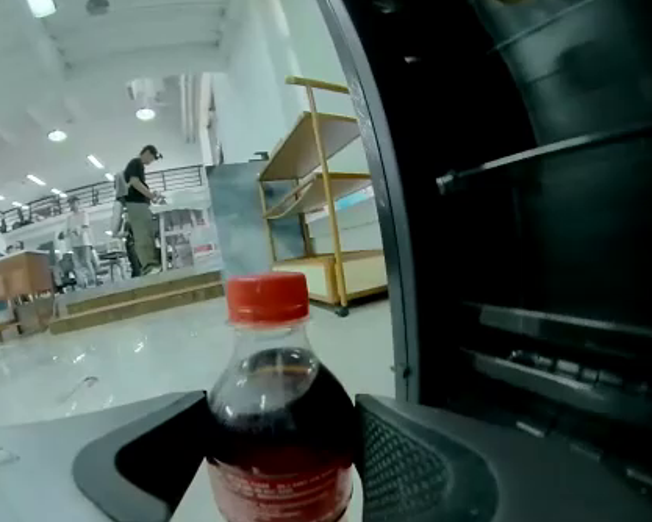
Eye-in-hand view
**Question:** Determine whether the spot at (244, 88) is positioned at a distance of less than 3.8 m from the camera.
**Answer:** Yes

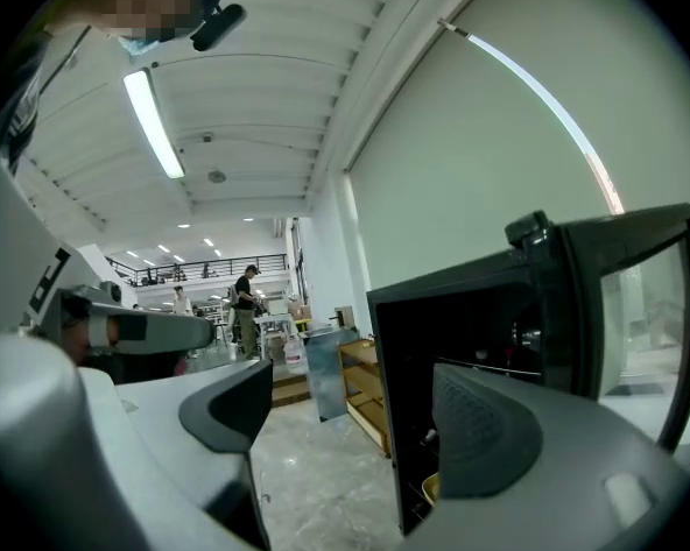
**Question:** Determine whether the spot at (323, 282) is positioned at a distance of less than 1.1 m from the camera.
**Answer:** No

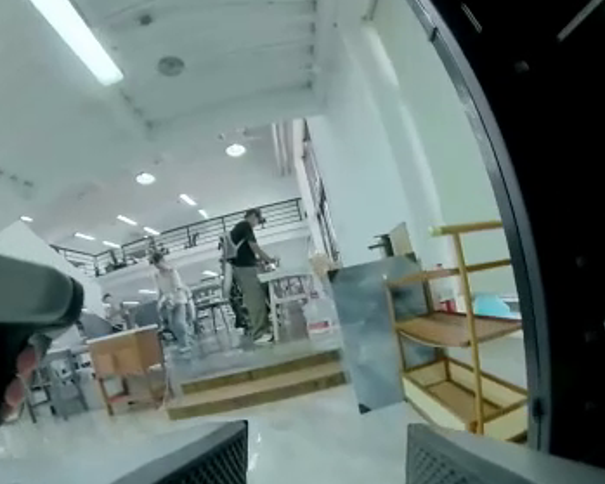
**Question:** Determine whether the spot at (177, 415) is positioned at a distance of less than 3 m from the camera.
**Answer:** Yes

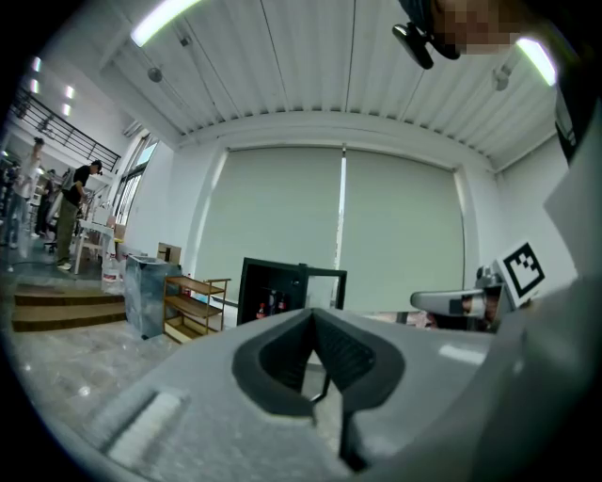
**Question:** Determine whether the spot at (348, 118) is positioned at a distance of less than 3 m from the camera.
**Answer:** Yes

